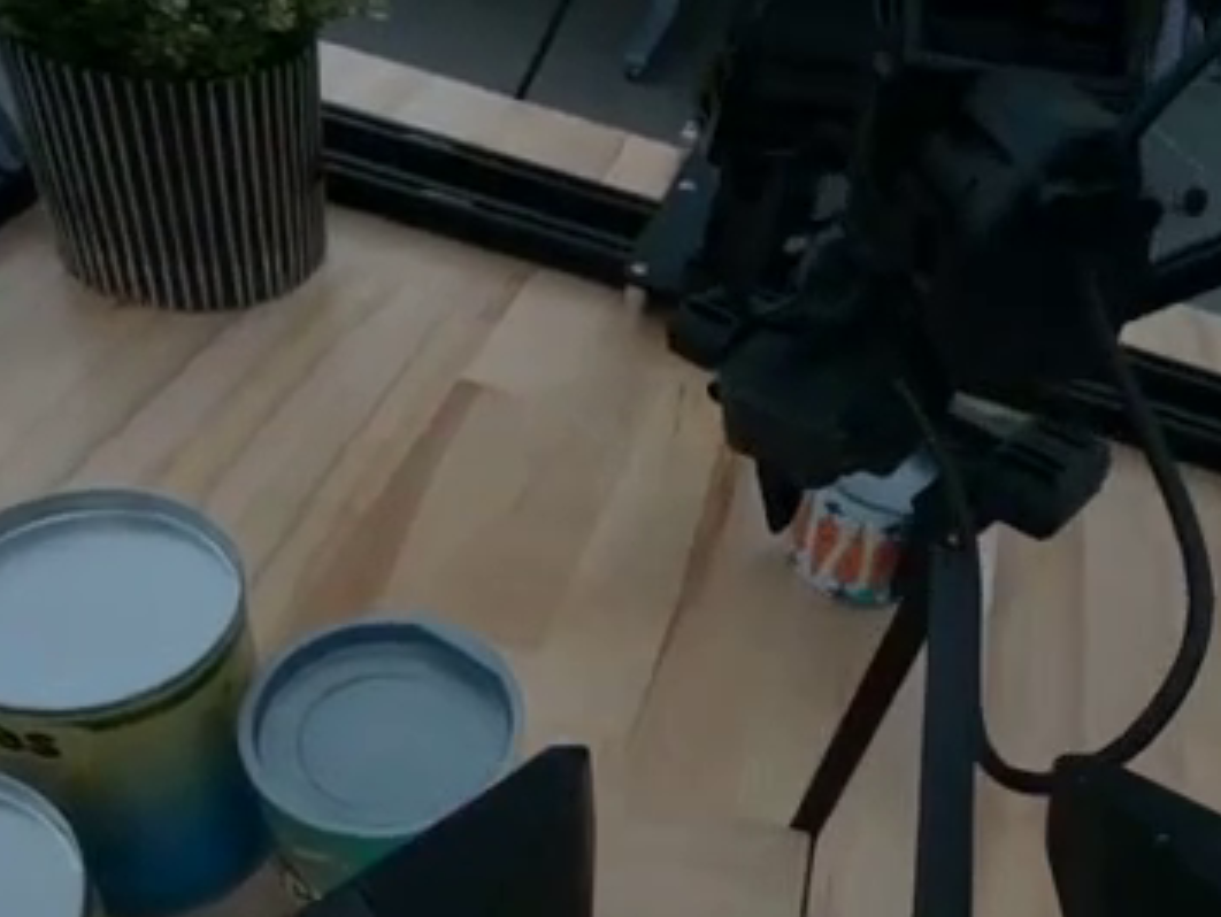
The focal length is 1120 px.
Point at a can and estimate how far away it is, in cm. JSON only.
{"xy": [81, 598], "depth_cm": 25.8}
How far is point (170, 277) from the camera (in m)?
0.535
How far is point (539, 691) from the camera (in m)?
0.439
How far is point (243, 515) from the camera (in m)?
0.468
